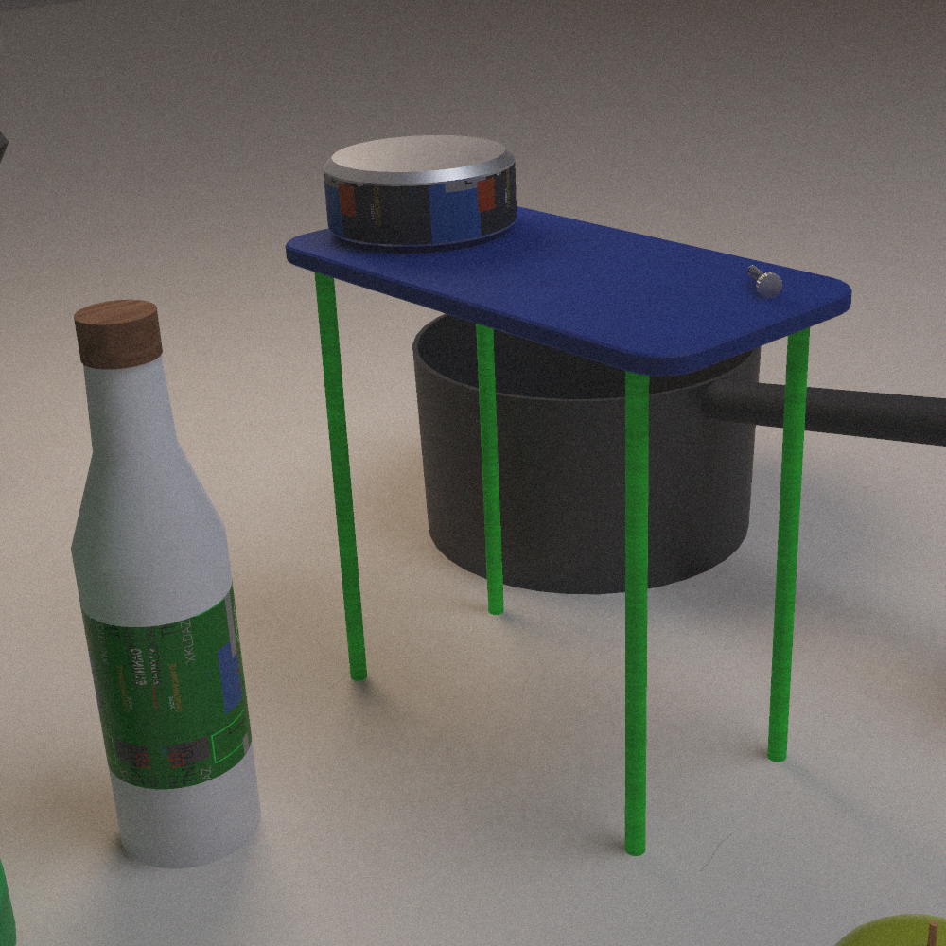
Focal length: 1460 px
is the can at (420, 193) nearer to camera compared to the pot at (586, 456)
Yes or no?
Yes
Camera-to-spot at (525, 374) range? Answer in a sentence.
It's 94.7 cm away.
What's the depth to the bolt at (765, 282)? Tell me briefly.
54.4 cm from the camera.
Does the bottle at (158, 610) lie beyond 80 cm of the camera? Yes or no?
No
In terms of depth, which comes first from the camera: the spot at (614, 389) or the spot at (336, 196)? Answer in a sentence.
The spot at (336, 196) is closer to the camera.
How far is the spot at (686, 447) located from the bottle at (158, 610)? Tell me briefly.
~32.8 cm
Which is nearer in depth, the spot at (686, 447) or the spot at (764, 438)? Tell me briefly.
The spot at (686, 447), I think.
